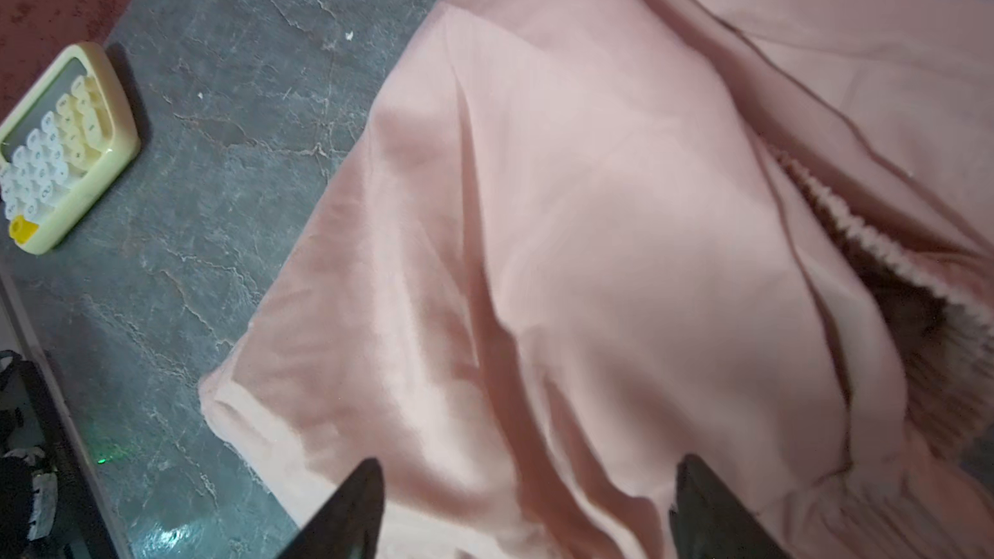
Input: from the fingertips, is the cream calculator @ (61, 145) under 240 mm away
Output: no
